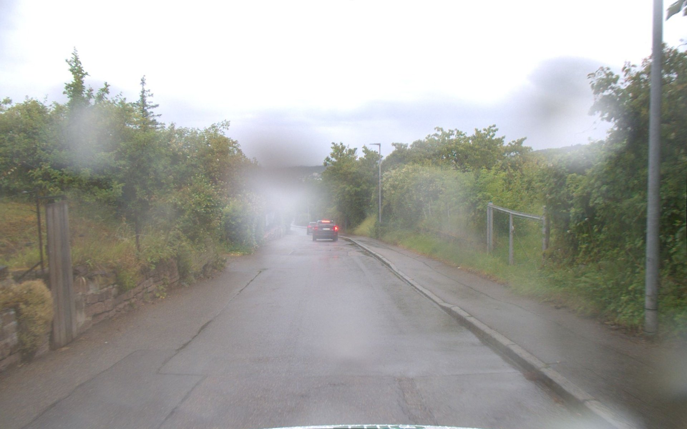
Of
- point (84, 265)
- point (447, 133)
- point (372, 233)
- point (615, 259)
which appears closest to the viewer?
point (84, 265)

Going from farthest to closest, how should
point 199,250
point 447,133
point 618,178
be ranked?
1. point 447,133
2. point 199,250
3. point 618,178

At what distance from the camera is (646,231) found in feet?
25.9

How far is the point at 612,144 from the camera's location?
24.8ft

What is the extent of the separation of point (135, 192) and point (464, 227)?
1091 cm

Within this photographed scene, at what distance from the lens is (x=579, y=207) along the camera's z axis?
928 centimetres

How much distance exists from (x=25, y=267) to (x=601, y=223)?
8.43 m

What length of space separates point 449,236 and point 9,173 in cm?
1436

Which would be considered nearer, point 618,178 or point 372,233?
point 618,178

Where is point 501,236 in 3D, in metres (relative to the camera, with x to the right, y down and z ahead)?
(4.52, 0.71, 17.12)

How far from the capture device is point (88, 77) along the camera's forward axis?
13.0 m

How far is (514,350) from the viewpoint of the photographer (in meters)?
6.36

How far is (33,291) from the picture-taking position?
6.10 metres

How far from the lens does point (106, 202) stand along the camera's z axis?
13.8 metres

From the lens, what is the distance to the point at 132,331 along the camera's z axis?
25.9 ft

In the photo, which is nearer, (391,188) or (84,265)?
(84,265)

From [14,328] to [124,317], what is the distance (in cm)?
318

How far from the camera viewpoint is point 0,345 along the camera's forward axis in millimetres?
5468

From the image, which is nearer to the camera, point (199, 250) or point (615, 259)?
point (615, 259)

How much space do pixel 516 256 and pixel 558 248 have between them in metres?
3.81

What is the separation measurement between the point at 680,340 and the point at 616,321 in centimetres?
110

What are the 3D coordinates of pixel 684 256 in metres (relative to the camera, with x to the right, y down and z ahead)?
(3.98, 0.52, 6.86)

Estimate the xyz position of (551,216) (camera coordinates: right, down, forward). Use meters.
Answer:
(3.84, 0.09, 10.95)
